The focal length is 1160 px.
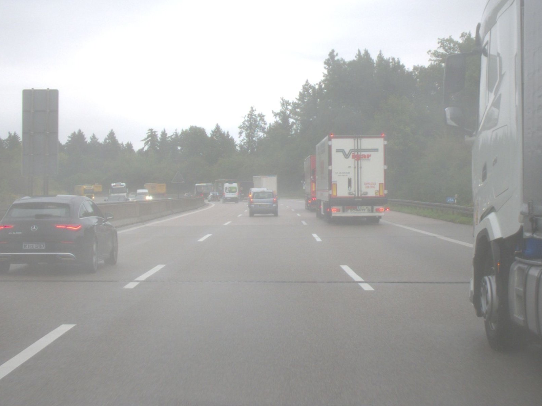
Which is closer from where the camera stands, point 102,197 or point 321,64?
point 102,197

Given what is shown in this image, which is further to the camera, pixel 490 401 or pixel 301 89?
pixel 301 89

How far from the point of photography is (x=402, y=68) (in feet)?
164

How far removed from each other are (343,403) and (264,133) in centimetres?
4220

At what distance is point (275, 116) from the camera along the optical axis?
5045 cm

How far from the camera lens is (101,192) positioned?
1873 centimetres

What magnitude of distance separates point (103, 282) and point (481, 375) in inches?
408

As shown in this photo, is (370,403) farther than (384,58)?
No

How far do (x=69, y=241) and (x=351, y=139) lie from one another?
32609 millimetres

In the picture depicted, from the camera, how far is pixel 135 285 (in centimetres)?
1790

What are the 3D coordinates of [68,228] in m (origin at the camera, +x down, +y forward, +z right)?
(0.41, 18.65, -3.26)

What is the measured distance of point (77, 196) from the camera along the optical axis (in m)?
18.7

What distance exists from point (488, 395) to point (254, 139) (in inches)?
1659

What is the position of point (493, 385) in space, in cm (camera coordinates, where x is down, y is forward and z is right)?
(143, 917, 176)

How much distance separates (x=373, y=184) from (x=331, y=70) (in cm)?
525

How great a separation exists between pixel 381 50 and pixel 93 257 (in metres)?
32.9

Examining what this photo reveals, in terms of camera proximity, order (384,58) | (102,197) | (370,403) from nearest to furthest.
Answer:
1. (370,403)
2. (102,197)
3. (384,58)

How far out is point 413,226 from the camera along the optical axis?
50225 millimetres

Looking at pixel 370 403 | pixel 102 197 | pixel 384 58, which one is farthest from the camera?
pixel 384 58

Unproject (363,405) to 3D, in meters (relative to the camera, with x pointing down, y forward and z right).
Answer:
(1.43, 8.27, 0.66)

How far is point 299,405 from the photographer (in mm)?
8288

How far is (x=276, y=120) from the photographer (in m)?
50.5

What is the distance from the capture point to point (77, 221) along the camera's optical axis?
738 inches
